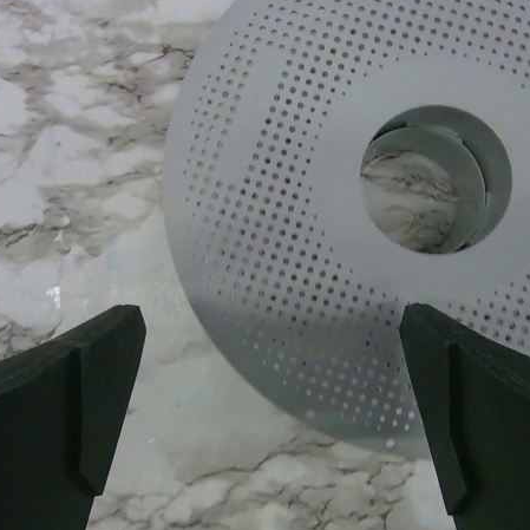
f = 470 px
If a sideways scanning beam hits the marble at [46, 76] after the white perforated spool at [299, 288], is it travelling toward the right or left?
left
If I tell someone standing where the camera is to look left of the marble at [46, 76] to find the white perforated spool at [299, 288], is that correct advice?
no
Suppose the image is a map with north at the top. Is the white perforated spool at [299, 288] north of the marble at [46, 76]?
no
